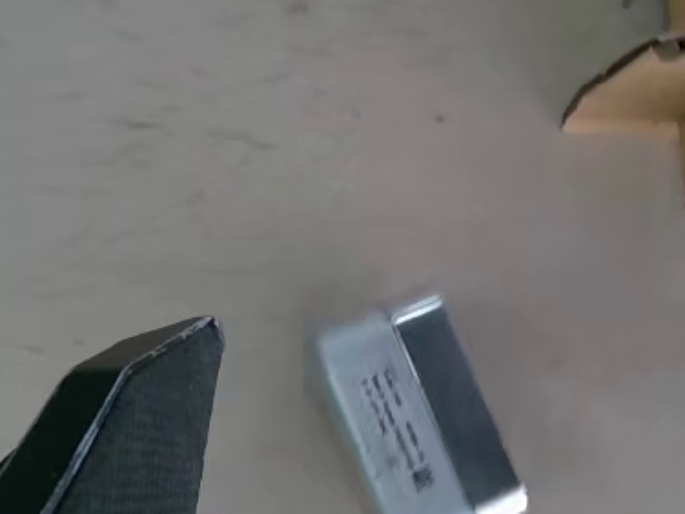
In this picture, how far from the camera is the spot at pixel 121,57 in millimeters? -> ~164 mm.
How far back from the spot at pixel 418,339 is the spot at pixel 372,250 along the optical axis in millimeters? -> ~34 mm.
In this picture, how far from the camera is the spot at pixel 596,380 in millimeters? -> ~148 mm.
